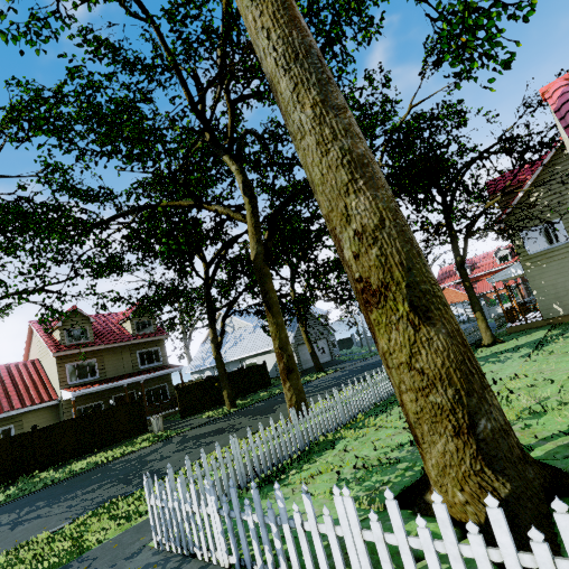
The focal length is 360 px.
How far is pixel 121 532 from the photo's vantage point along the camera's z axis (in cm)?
731

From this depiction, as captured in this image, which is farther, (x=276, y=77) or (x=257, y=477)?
(x=257, y=477)

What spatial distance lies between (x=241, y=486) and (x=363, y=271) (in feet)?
18.5

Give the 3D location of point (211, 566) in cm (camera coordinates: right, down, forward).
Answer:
(-102, 388, 500)

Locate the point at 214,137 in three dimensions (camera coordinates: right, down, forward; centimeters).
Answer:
(-321, -676, 1631)

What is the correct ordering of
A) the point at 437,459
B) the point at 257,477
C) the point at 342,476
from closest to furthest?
the point at 437,459 < the point at 342,476 < the point at 257,477

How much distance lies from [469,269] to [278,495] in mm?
62051

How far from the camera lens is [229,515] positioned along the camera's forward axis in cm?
478

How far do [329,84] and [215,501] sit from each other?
20.1 ft

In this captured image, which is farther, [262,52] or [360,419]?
[360,419]

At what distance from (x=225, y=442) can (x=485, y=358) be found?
36.2 ft

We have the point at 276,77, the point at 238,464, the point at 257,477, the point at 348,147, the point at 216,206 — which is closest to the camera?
the point at 348,147

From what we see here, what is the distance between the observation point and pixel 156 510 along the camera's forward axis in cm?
606

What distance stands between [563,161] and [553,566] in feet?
76.4

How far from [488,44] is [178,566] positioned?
1455 cm

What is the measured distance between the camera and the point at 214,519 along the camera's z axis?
4.99 metres

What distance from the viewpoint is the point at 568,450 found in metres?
5.22

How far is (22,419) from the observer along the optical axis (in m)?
22.8

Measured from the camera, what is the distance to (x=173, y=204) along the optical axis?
55.0 feet

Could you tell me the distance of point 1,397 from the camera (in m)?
22.7

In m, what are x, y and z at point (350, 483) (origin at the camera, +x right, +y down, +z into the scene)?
(1.16, 3.51, 6.39)

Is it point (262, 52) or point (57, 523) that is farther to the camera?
point (57, 523)

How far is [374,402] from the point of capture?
39.8ft
